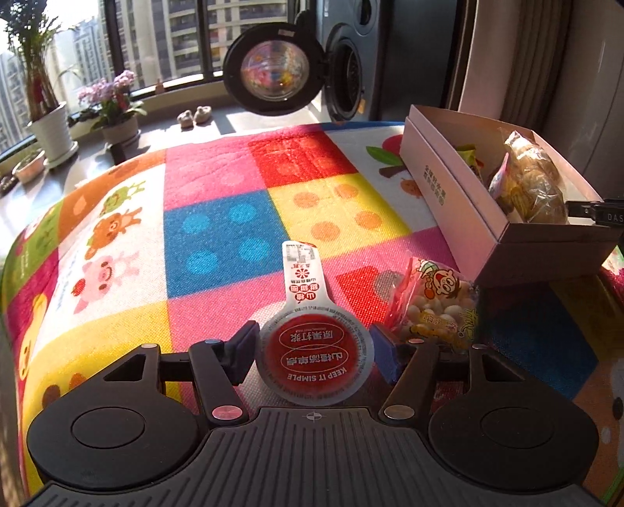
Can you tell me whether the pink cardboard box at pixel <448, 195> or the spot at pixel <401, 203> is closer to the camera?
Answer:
The pink cardboard box at pixel <448, 195>.
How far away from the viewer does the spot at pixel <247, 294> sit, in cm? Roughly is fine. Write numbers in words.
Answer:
Nineteen centimetres.
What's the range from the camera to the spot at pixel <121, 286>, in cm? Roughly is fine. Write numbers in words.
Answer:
Eighteen centimetres.
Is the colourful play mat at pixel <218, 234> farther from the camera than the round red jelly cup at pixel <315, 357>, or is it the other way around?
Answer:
The colourful play mat.
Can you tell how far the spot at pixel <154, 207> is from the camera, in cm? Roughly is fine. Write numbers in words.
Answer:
Twenty-four centimetres.
